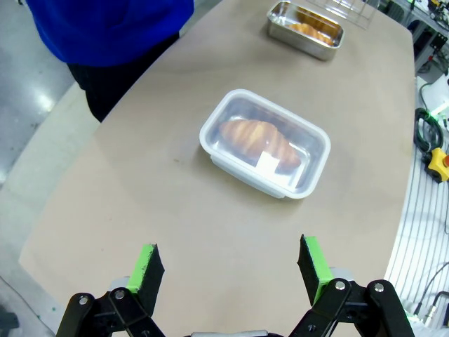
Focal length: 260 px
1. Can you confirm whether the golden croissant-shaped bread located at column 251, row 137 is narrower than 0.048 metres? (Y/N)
N
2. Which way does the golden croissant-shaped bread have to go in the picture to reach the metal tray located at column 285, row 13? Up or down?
Up
